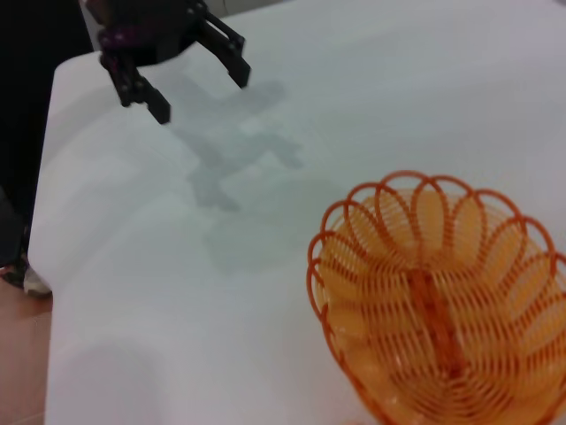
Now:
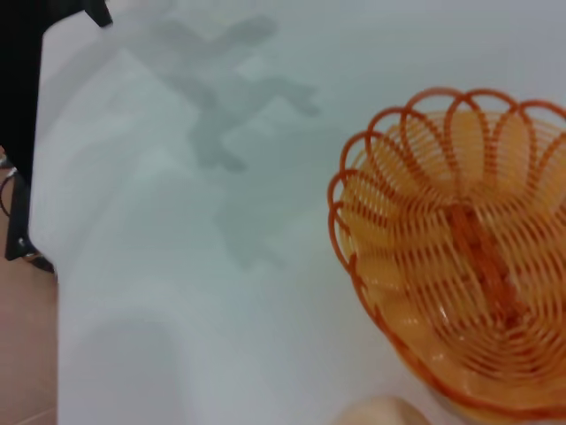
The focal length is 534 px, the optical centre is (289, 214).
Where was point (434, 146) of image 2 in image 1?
[402, 217]
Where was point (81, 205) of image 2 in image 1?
[80, 234]
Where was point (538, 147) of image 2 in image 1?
[488, 228]
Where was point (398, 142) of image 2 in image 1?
[372, 211]
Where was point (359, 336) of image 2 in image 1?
[324, 375]
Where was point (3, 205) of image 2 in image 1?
out of view
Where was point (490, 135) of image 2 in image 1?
[449, 214]
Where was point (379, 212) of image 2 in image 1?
[351, 270]
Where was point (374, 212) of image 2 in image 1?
[346, 269]
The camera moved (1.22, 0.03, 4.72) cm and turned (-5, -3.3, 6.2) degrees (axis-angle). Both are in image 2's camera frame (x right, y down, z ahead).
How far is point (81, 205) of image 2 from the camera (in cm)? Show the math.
In image 1: (80, 234)
Lens distortion: small
Corrected for the turn = (80, 234) rotated by (5, 3.3, -6.2) degrees = (116, 208)
Parallax in x = 116 - 81 = 35 px
Pixels from centre = 116 - 289 = -173 px
Depth = (focal length × move right - pixels from centre × move ahead) / parallax = (534 × 1.22 - (-173) × 4.72) / 35 = (651.48 - (-816.56)) / 35 = 1468.04 / 35 = 41.9 cm
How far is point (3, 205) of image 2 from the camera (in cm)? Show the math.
In image 1: out of view, so can't triangulate
Estimated depth ≈ 166.9 cm
